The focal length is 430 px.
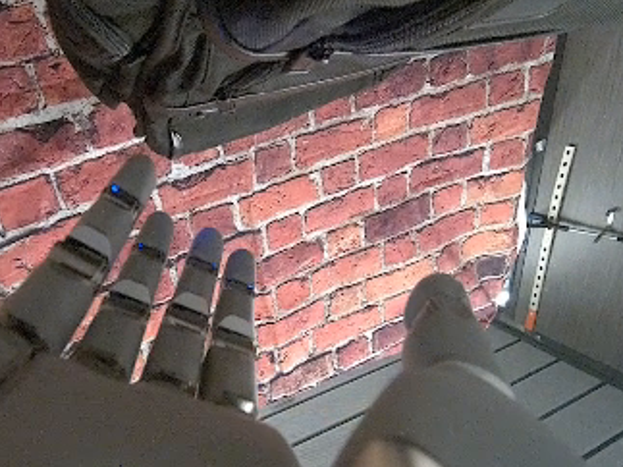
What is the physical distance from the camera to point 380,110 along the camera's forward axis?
37.64 inches

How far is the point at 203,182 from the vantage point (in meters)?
0.76

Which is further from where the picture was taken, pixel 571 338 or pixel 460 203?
pixel 571 338

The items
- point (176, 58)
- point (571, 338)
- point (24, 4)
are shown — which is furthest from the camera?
point (571, 338)

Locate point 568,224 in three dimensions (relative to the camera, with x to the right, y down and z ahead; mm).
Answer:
(1141, -18, 2280)

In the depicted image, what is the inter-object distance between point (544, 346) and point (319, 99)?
237.1 cm

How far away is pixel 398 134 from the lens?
3.267 ft

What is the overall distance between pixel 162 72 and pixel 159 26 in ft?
0.16

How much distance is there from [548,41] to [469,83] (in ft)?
0.65

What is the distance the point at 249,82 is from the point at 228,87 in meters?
0.02

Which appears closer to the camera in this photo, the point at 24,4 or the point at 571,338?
the point at 24,4

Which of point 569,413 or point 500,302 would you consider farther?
point 569,413

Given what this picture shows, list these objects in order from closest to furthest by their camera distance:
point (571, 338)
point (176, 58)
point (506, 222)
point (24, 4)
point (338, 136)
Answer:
point (176, 58), point (24, 4), point (338, 136), point (506, 222), point (571, 338)

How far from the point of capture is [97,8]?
202 millimetres

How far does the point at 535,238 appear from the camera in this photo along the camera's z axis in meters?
2.43

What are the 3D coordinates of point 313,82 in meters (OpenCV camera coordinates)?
(-0.002, -0.102, 0.335)

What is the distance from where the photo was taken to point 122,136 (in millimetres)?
647

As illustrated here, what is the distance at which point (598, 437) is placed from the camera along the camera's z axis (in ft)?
6.47

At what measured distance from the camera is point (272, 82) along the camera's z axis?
0.31 m

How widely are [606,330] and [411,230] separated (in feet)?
5.35

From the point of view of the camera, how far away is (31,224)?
1.912 feet

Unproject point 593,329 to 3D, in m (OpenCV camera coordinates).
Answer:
(1.269, 0.428, 2.276)

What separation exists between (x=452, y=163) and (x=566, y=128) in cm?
140.9
